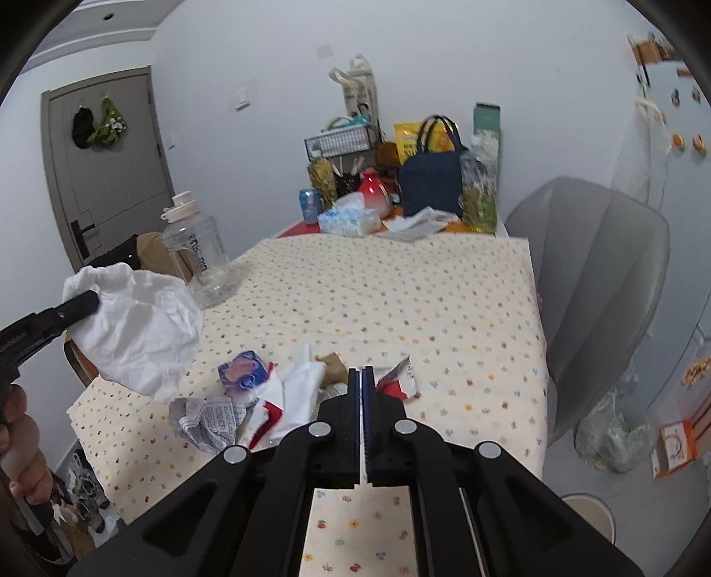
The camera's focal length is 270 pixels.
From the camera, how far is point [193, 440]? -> 0.190 metres
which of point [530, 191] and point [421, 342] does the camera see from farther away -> point [530, 191]
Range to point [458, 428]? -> 0.219 metres
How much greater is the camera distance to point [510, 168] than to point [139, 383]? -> 0.628 metres
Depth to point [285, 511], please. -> 0.047 metres
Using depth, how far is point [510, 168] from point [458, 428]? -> 0.957 metres
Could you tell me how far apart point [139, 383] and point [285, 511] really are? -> 0.193 metres
